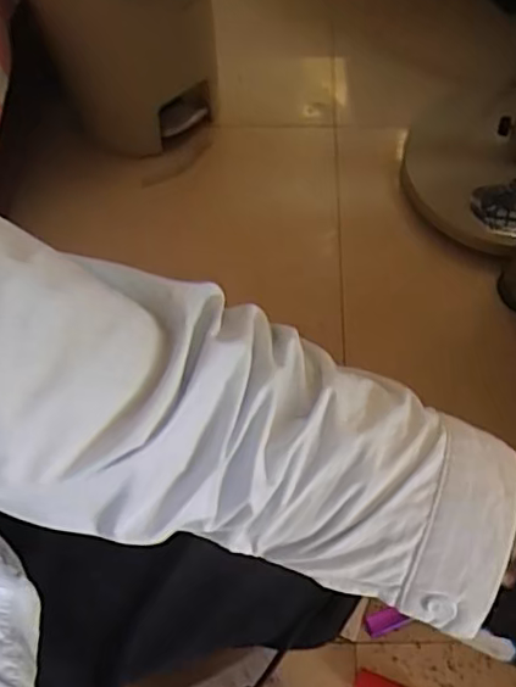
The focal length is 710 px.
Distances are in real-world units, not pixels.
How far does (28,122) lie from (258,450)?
92.7 centimetres

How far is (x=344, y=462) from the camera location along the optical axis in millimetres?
288

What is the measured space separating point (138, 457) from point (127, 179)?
899 mm

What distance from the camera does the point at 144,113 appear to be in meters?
1.035

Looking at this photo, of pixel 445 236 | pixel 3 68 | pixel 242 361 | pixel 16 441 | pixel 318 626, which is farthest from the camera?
pixel 445 236

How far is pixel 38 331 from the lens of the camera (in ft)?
0.782

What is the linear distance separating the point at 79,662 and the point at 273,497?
0.656ft

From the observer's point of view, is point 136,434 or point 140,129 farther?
point 140,129

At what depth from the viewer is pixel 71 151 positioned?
108.9cm

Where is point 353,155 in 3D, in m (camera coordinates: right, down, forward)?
(0.156, -0.304, 1.158)

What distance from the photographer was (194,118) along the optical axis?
1.041 metres

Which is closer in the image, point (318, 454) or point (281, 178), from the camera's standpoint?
point (318, 454)

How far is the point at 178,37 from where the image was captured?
94.5 centimetres

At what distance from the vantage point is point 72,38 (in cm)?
96.6

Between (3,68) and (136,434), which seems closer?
(136,434)

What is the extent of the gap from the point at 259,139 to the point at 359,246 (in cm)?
21.2

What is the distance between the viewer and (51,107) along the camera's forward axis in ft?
3.451

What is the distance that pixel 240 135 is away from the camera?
1.033 meters

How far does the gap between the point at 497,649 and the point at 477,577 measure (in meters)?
0.081

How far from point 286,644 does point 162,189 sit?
0.800 m

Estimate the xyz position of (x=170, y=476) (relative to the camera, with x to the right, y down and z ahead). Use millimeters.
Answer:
(-33, 51, 272)

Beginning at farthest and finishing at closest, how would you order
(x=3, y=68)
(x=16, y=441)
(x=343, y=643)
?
(x=3, y=68), (x=343, y=643), (x=16, y=441)

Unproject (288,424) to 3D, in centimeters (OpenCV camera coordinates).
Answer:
(1.3, 3.4, 29.0)
